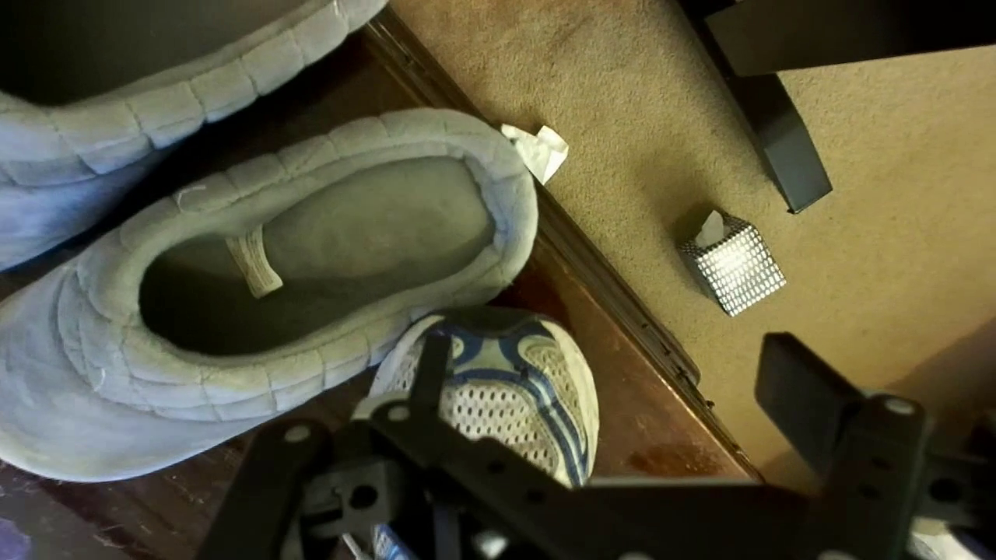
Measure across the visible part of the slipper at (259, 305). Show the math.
True size ≈ 8.7 cm
Opposite edges: (197, 181), (306, 399)
Size in the image = √((306 − 197)² + (399 − 181)²) = 244 px
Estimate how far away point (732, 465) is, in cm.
30.4
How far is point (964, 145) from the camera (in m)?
1.01
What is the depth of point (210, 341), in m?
0.24
